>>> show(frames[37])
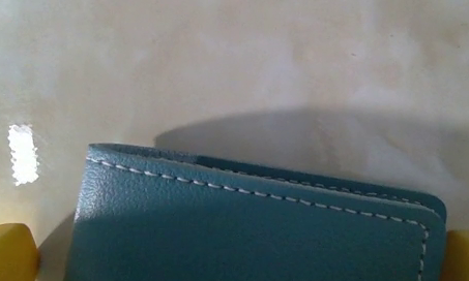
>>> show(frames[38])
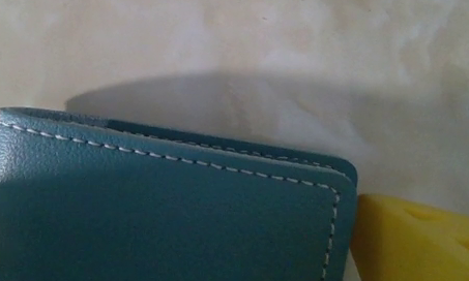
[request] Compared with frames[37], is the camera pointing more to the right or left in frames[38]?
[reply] right
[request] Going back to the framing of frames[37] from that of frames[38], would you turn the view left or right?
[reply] left
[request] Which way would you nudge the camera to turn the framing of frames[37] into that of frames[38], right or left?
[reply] right
